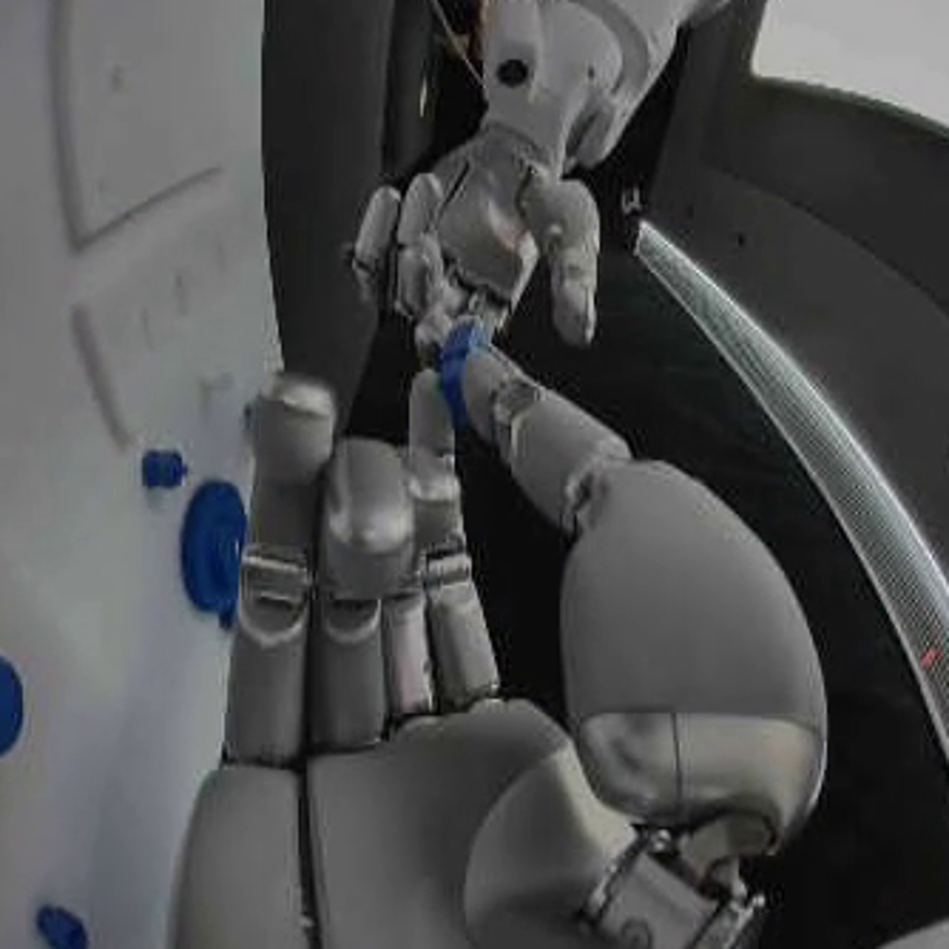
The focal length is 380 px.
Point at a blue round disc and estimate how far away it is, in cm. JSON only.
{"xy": [214, 549], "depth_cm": 17.3}
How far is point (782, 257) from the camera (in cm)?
142.2
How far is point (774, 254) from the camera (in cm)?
147.1
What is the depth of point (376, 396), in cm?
114.0
